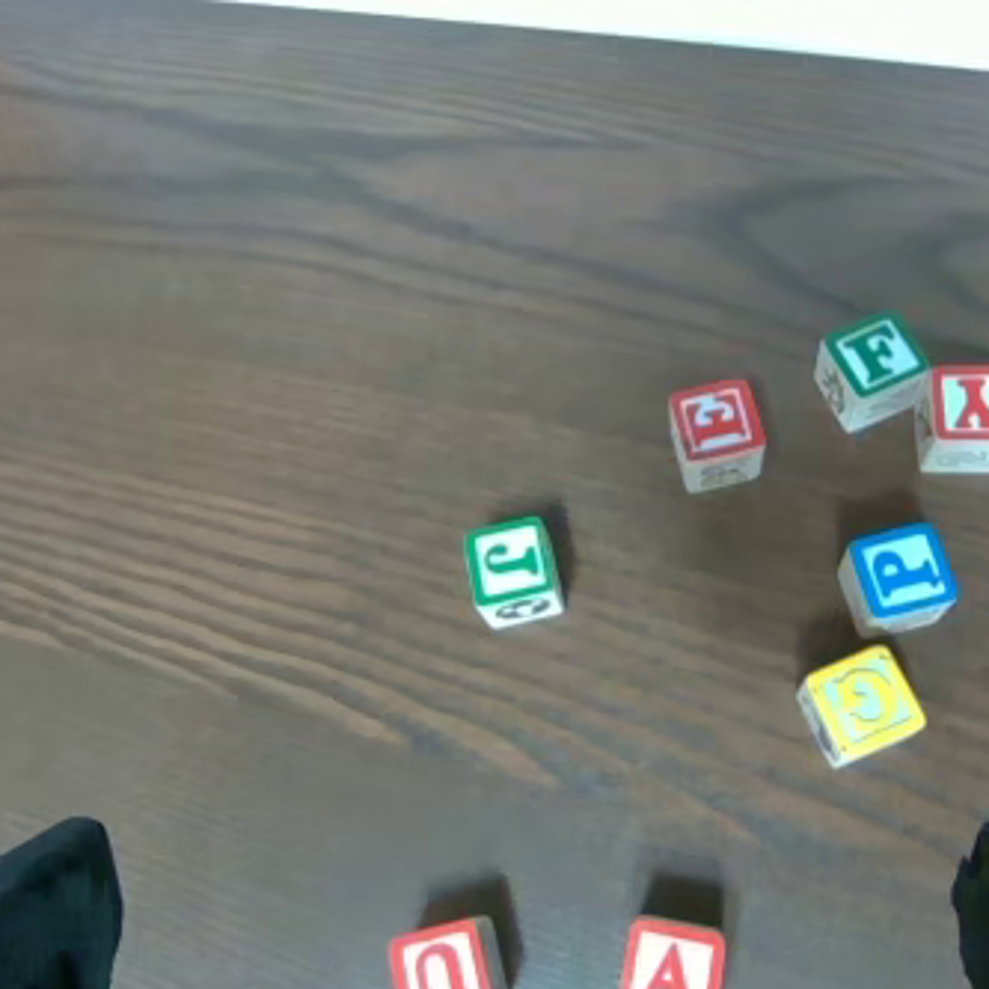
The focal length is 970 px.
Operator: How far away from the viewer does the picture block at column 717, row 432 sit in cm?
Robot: That's 36.0 cm.
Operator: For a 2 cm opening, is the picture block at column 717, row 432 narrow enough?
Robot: no
